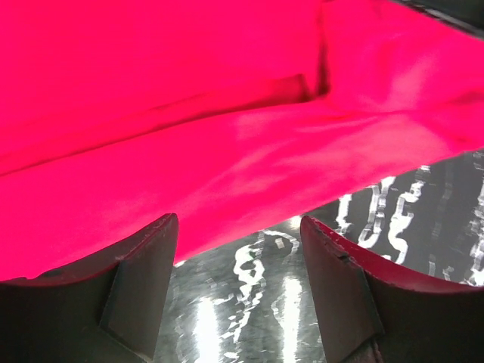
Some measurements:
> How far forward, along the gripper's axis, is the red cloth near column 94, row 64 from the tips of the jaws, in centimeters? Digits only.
9.1
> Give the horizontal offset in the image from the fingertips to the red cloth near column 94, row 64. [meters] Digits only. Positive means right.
-0.091
